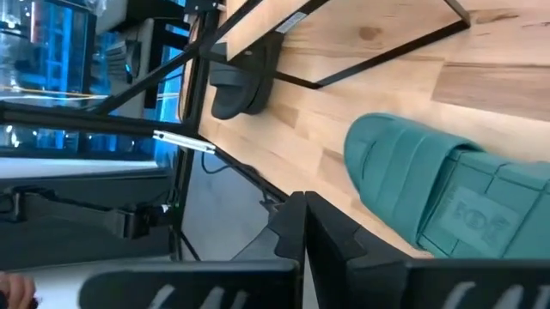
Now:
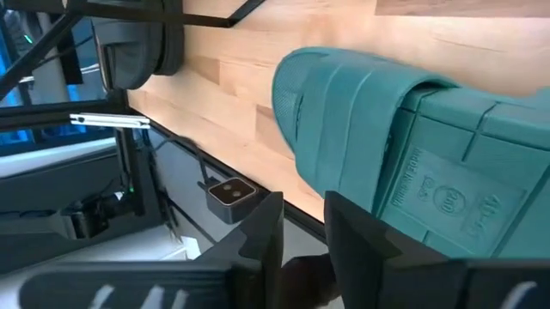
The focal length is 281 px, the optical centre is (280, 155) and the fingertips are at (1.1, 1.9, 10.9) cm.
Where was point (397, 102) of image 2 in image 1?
[446, 153]
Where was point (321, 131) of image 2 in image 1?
[387, 169]
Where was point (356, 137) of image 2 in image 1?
[414, 173]
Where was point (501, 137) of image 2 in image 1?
[509, 180]
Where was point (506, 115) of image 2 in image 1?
[513, 168]
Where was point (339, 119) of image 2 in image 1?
[403, 161]
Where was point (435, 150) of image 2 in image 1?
[467, 185]
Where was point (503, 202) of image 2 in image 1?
[509, 221]
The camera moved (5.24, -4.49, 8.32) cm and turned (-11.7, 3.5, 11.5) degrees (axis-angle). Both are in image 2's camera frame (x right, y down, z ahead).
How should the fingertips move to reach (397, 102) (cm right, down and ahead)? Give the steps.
Match in image 1: (446, 153)
Lens distortion: small
With the camera's turn undone = (446, 153) rotated by (11.7, -3.5, -11.5) degrees = (419, 64)
Disparity in y = 64 - 102 = -38 px
Pixels from centre = 64 - 155 = -91 px
Depth = (focal length * move down - pixels from centre * move ahead) / disparity = (281 * (-4.49) - (-91) * 8.32) / (-38) = (-1261.69 - (-757.12)) / (-38) = -504.57 / (-38) = 13.3 cm
Right of the camera = (x - centre x) * depth / focal length = (397 - 280) * 13.3 / 281 = 5.5 cm
Down from the camera = (y - centre y) * depth / focal length = (102 - 155) * 13.3 / 281 = -2.5 cm
Offset = (right, down, depth) - fingertips = (5.5, -2.5, 13.3) - (1.1, 1.9, 10.9) = (4.4, -4.4, 2.4) cm
Would the fingertips close on that exact spot? no
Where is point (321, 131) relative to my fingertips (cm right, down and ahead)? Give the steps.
Match in image 1: (387, 169)
Lens distortion: small
With the camera's turn undone = (387, 169) rotated by (11.7, -3.5, -11.5) degrees = (364, 92)
Disparity in x = 364 - 321 = 43 px
Pixels from centre = 364 - 280 = 84 px
Depth = (focal length * move right - pixels from centre * move ahead) / disparity = (281 * 5.24 - 84 * 8.32) / 43 = (1472.44 - 698.88) / 43 = 773.56 / 43 = 18.0 cm
Right of the camera = (x - centre x) * depth / focal length = (321 - 280) * 18.0 / 281 = 2.6 cm
Down from the camera = (y - centre y) * depth / focal length = (131 - 155) * 18.0 / 281 = -1.5 cm
Offset = (right, down, depth) - fingertips = (2.6, -1.5, 18.0) - (1.1, 1.9, 10.9) = (1.5, -3.4, 7.1) cm
Would the fingertips close on that exact spot? no
